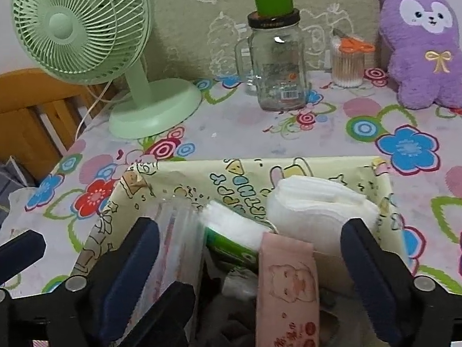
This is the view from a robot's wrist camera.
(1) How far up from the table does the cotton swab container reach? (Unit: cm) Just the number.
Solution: 8.0
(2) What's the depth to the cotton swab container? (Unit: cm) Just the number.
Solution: 43.1
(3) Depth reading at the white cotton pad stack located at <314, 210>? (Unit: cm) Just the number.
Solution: 17.5
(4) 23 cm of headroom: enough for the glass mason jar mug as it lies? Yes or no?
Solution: yes
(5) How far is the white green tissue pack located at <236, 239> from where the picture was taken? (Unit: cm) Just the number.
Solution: 18.3
